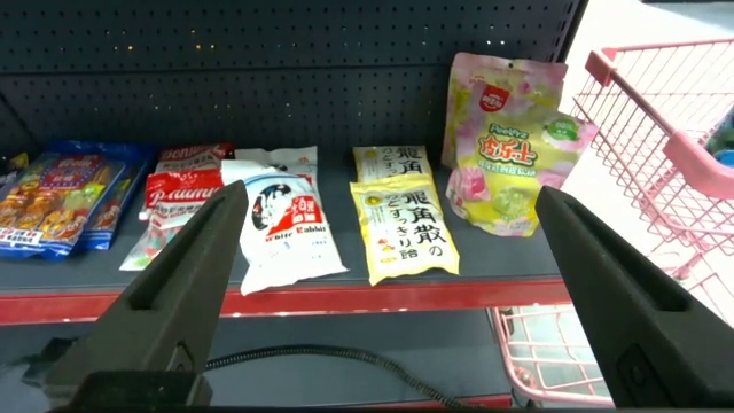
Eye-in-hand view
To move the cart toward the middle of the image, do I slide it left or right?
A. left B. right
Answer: A. left
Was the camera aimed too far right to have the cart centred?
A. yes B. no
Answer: B. no
